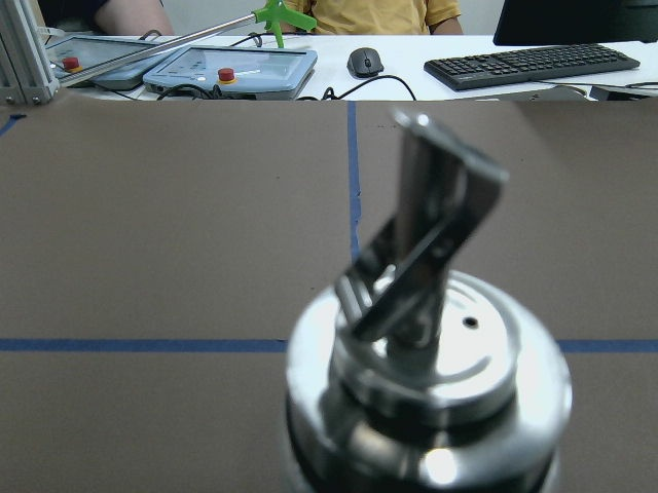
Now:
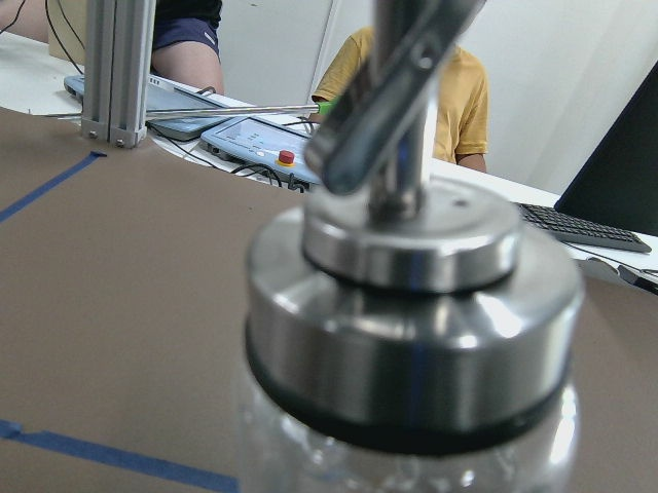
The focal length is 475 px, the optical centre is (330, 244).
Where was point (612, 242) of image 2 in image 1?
[592, 68]
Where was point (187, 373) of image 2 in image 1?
[95, 273]
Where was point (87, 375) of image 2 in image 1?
[5, 293]
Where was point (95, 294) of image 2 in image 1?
[13, 231]
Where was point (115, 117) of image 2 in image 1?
[23, 77]
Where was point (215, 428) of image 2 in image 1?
[117, 308]
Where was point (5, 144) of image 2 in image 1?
out of view
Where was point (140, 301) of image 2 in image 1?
[54, 227]
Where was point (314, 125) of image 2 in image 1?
[263, 37]
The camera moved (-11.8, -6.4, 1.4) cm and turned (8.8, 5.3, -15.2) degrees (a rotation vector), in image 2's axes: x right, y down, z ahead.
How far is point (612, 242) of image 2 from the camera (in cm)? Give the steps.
Same point in image 1: (592, 68)
Lens distortion: small
Without the rotation = (592, 68) rotated by (-8.8, -5.3, 15.2) degrees = (555, 215)
Shift in x = 555 − 612 = -57 px
Pixels from centre = 555 − 330 = 225 px
Depth = (focal length × move right − pixels from centre × move ahead) / shift = (475 × (-11.8) − 225 × 1.4) / (-57) = (-5605 − 315) / (-57) = -5920 / (-57) = 103.9 cm
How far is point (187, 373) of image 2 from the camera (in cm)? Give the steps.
Same point in image 1: (95, 273)
Lens distortion: small
Without the rotation = (95, 273) rotated by (-8.8, -5.3, 15.2) degrees = (26, 277)
Shift in x = 26 − 187 = -161 px
Pixels from centre = 26 − 330 = -304 px
Depth = (focal length × move right − pixels from centre × move ahead) / shift = (475 × (-11.8) − (-304) × 1.4) / (-161) = (-5605 − (-425.6)) / (-161) = -5179.4 / (-161) = 32.2 cm
